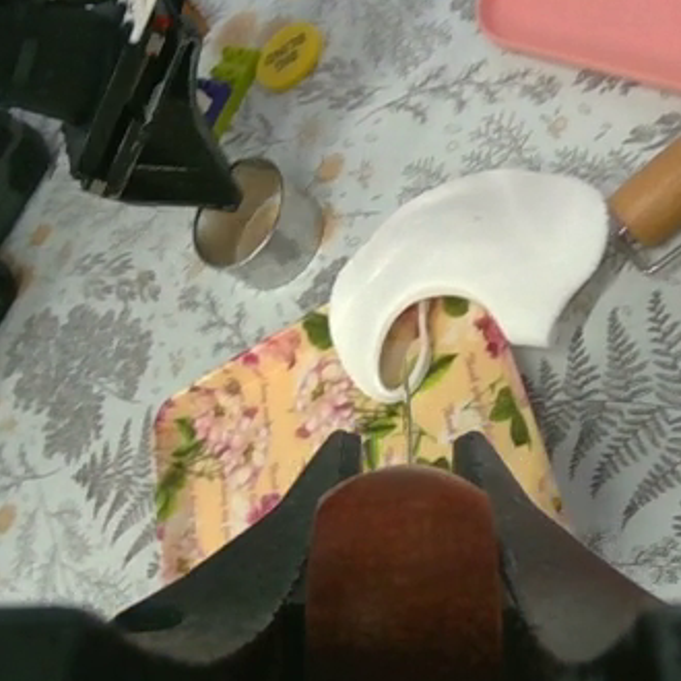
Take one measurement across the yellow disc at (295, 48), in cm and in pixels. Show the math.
Real size ≈ 5.1 cm
Edges: (260, 84), (315, 29)
Size in the image = √((315 - 260)² + (84 - 29)²) = 78 px
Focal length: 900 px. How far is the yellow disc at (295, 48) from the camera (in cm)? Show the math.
Distance from the camera = focal length × real size / size in the image = 900 × 5.1 / 78 = 58.8 cm
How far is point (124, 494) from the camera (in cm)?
51.7
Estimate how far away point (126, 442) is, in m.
0.53
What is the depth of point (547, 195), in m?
0.42
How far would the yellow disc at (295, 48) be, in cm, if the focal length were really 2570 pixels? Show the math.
Distance from the camera = focal length × real size / size in the image = 2570 × 5.1 / 78 = 168.0 cm
